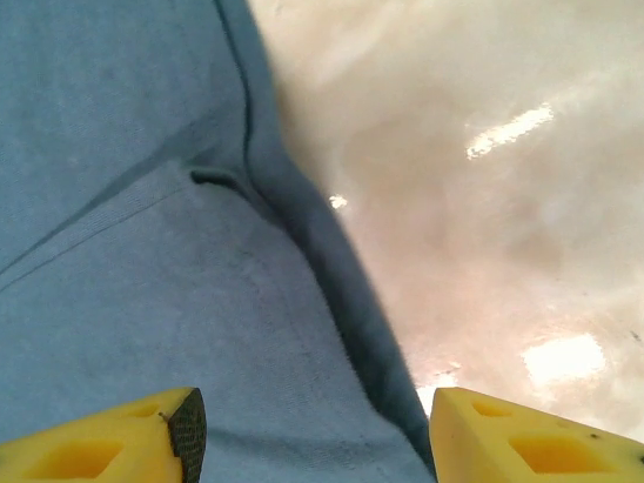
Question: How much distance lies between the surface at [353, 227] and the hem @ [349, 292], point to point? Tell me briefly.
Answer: Around 19 mm.

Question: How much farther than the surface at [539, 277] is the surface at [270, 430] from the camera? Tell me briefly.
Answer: 23 mm farther.

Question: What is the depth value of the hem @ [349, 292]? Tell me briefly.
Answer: Close to 134 mm.

